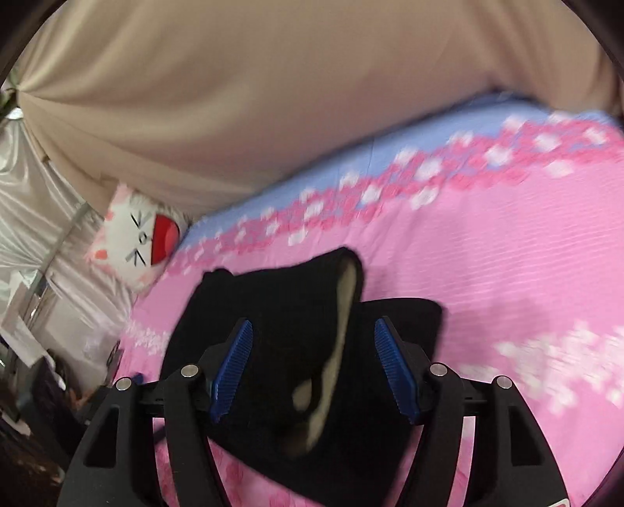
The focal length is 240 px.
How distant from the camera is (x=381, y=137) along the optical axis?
1.199 feet

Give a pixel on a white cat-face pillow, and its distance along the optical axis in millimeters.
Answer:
(137, 242), 649 millimeters

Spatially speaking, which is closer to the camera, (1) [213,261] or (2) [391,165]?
(2) [391,165]

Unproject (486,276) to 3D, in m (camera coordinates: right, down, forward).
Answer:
(0.140, 0.011, 0.159)

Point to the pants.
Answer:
[296,312]

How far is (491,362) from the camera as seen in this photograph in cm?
12.1

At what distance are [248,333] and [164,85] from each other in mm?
407

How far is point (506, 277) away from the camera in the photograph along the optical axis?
0.480ft

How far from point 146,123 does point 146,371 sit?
0.506m

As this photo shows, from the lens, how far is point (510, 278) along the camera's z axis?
14.4 centimetres

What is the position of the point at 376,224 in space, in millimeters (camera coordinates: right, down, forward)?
(73, -45, 273)

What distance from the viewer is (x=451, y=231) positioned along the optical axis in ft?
0.671

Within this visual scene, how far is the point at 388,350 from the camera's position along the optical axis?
95 mm

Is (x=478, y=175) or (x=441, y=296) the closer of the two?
(x=441, y=296)

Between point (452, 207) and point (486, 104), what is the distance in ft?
0.770

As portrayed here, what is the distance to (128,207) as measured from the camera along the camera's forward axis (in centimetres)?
63.1

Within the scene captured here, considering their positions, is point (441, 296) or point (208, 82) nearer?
point (441, 296)

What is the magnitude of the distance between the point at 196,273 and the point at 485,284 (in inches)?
21.42

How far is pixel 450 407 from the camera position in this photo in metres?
0.055
